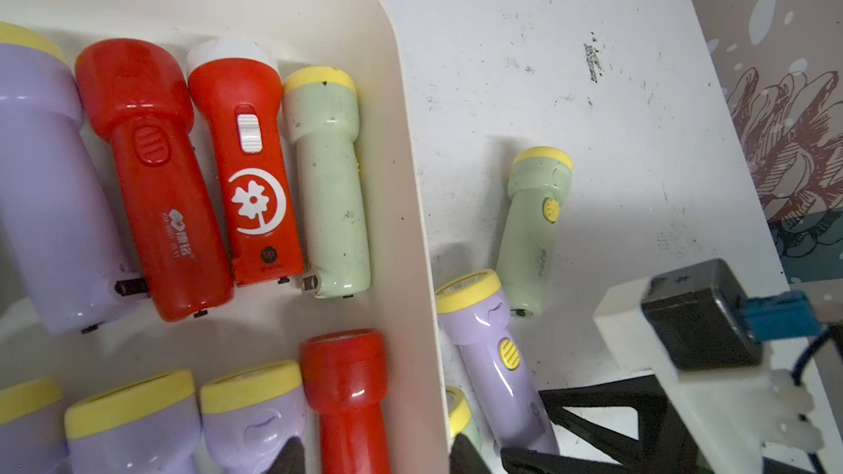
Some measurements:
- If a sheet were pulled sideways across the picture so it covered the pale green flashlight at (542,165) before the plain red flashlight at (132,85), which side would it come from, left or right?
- Right
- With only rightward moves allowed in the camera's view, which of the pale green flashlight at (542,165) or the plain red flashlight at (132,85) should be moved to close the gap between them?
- The plain red flashlight
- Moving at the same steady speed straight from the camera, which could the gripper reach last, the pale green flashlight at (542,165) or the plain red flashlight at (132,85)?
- The pale green flashlight
